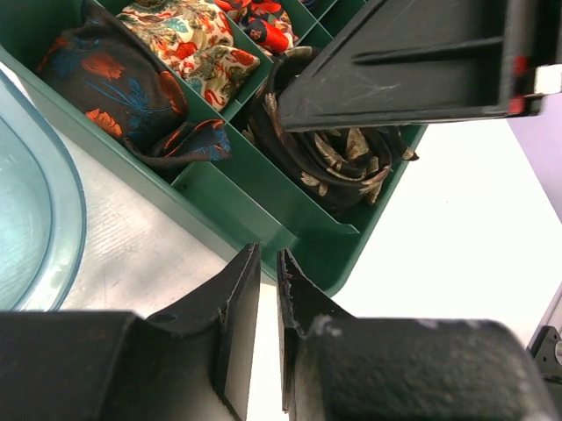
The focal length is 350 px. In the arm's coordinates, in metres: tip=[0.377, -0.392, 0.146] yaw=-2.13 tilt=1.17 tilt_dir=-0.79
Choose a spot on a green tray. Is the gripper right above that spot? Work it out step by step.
Green tray: pixel (234, 202)
Going straight down, the gripper lands at: (195, 270)
Error right in the image: about 0.027 m
Error up in the image: about 0.055 m
Image right, in the arm's axes = (cos(yaw), sin(yaw)) = (cos(-2.13), sin(-2.13)) = (-0.531, -0.848)
Image up, in the arm's axes = (-sin(yaw), cos(yaw)) = (0.848, -0.531)
Move = error right * image right + error up * image up = 0.027 * (-0.531, -0.848) + 0.055 * (0.848, -0.531) = (0.032, -0.052) m
Goal = tip + move = (0.377, -0.392) + (0.032, -0.052) = (0.409, -0.444) m
Distance to move = sqrt(0.032^2 + (-0.052)^2) = 0.061 m
Lined up (within 0.02 m)? 0.061 >= 0.02, so no
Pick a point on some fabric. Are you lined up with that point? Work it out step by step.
Fabric: pixel (188, 32)
Going straight down, the gripper lands at: (195, 270)
Error right in the image: about -0.033 m
Error up in the image: about 0.137 m
Image right, in the arm's axes = (cos(yaw), sin(yaw)) = (cos(-2.13), sin(-2.13)) = (-0.531, -0.848)
Image up, in the arm's axes = (-sin(yaw), cos(yaw)) = (0.848, -0.531)
Move = error right * image right + error up * image up = -0.033 * (-0.531, -0.848) + 0.137 * (0.848, -0.531) = (0.134, -0.045) m
Goal = tip + move = (0.377, -0.392) + (0.134, -0.045) = (0.511, -0.437) m
Distance to move = sqrt(0.134^2 + (-0.045)^2) = 0.141 m
Lined up (within 0.02 m)? 0.141 >= 0.02, so no
